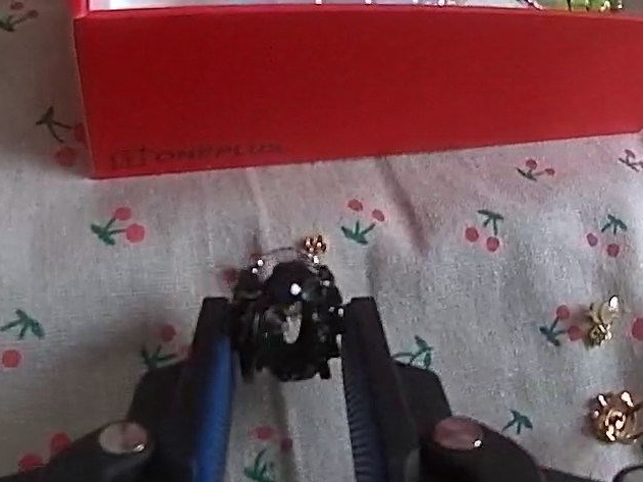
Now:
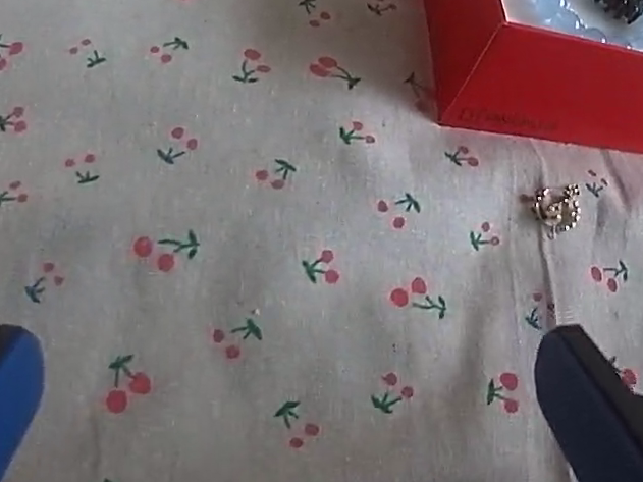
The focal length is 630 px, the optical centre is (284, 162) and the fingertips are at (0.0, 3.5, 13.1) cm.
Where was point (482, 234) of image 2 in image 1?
[163, 347]
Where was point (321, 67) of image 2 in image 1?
out of view
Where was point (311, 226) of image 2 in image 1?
out of view
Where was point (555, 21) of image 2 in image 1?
out of view
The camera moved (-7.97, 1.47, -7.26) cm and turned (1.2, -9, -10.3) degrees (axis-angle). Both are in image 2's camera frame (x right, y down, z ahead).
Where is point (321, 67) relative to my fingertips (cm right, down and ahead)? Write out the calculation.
In image 1: out of view, so can't triangulate
Depth by eye ≈ 22.2 cm
Right of the camera = (x − centre x) × depth / focal length = (321 − 284) × 22.2 / 630 = 1.3 cm
Down from the camera = (y − centre y) × depth / focal length = (67 − 162) × 22.2 / 630 = -3.3 cm
Offset = (right, down, depth) − fingertips = (1.3, -3.3, 22.2) − (0.0, 3.5, 13.1) = (1.3, -6.8, 9.1) cm
If I closed now, would that point be between the fingertips? no
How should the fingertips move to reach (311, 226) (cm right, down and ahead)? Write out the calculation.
In image 1: out of view, so can't triangulate
Depth by eye ≈ 19.2 cm
Right of the camera = (x − centre x) × depth / focal length = (311 − 284) × 19.2 / 630 = 0.8 cm
Down from the camera = (y − centre y) × depth / focal length = (226 − 162) × 19.2 / 630 = 2.0 cm
Offset = (right, down, depth) − fingertips = (0.8, 2.0, 19.2) − (0.0, 3.5, 13.1) = (0.8, -1.5, 6.1) cm
If I closed now, would that point be between the fingertips? no
